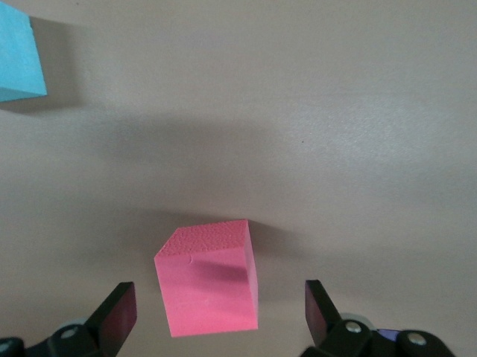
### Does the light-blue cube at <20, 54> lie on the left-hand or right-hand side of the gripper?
left

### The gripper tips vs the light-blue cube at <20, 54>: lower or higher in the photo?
lower

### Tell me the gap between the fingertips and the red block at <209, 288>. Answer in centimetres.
2.0 centimetres

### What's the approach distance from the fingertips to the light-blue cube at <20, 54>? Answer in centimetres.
6.4 centimetres

